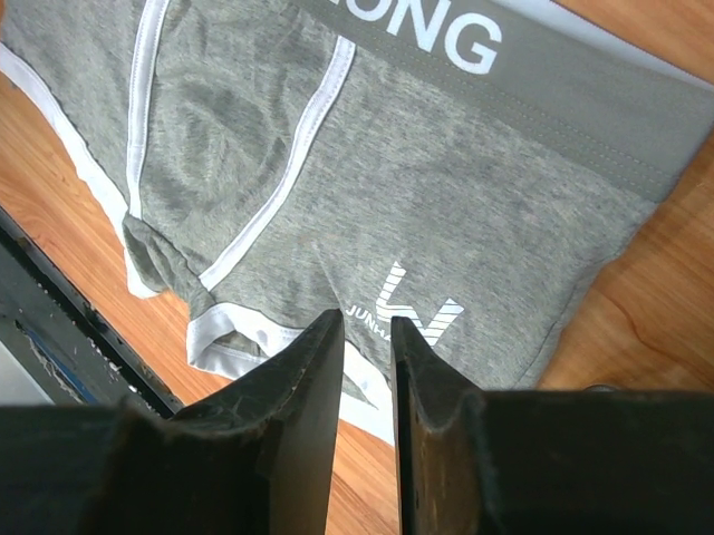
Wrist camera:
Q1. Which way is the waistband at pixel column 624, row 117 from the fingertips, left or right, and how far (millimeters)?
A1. 78 millimeters to the right

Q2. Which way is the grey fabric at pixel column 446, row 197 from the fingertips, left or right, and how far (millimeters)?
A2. 29 millimeters to the right

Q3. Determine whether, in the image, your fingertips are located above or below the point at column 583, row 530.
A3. Above

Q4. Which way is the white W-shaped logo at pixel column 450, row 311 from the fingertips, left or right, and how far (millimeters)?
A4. 33 millimeters to the right

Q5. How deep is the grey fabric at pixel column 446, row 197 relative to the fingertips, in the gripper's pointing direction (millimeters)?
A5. 53 millimeters

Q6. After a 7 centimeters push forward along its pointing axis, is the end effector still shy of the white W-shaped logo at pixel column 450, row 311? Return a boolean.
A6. False

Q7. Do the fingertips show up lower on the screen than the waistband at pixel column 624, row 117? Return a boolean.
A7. True

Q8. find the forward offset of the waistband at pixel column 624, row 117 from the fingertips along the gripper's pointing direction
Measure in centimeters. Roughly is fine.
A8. 4 centimeters

